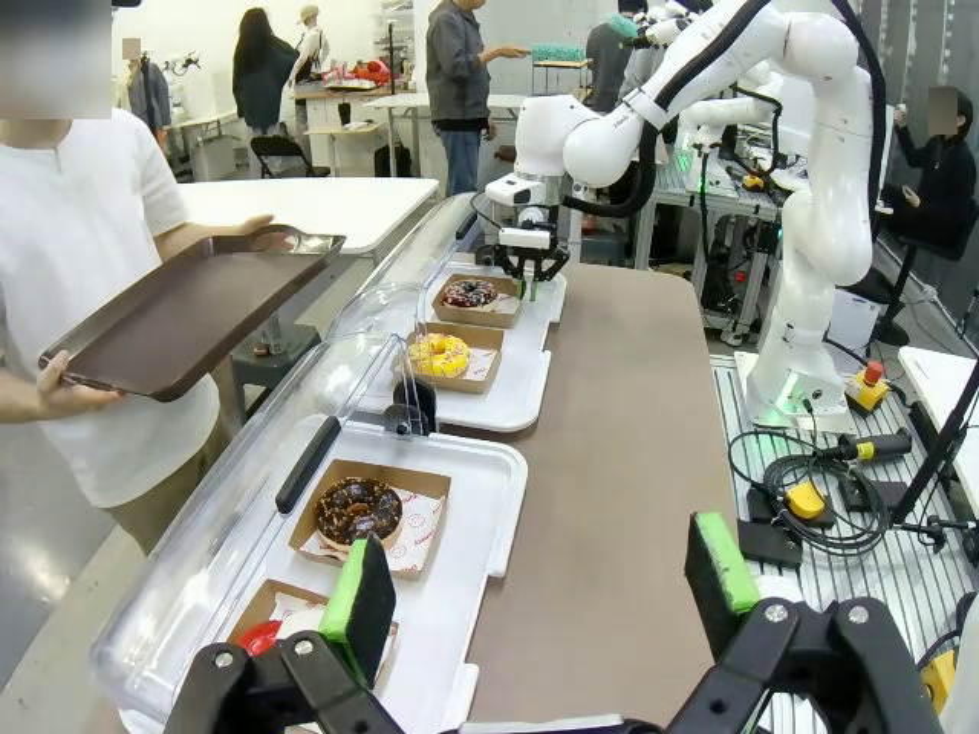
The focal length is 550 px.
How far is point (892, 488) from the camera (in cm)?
76.7
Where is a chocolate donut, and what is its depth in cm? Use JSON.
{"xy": [467, 294], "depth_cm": 94.0}
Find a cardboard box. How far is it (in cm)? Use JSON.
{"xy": [497, 320], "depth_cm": 89.9}
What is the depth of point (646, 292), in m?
1.025
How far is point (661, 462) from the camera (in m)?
0.665
